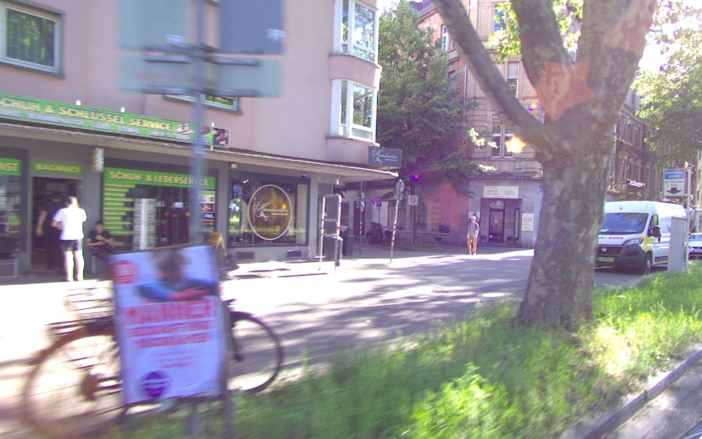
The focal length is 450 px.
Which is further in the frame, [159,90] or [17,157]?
[17,157]

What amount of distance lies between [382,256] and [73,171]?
38.1 ft

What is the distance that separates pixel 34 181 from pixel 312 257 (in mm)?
9308

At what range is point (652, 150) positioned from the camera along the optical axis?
149ft

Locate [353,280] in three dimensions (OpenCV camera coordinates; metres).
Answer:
(0.05, 1.45, 11.16)

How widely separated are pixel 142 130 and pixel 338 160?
277 inches

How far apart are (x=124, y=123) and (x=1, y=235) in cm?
349

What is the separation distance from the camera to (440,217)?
101 ft

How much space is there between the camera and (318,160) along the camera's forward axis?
1383cm

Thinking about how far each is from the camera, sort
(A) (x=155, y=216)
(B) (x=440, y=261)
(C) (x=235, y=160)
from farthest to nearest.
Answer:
1. (B) (x=440, y=261)
2. (C) (x=235, y=160)
3. (A) (x=155, y=216)

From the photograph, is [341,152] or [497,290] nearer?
[497,290]

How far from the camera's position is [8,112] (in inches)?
351

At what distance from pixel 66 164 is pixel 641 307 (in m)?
11.7

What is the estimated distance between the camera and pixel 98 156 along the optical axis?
10527mm

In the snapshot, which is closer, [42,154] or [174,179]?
[42,154]

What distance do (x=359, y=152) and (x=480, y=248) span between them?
1237 cm

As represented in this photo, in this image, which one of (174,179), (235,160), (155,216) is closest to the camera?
(155,216)

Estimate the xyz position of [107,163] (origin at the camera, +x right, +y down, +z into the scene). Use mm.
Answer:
(-6005, -1335, 10742)

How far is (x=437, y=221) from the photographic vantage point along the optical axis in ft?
102

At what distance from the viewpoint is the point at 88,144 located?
1042 centimetres

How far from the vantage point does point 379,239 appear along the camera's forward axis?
1216 inches

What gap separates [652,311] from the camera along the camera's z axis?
6.84 meters

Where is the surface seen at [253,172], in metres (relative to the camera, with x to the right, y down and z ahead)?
(-3.01, -1.40, 13.74)
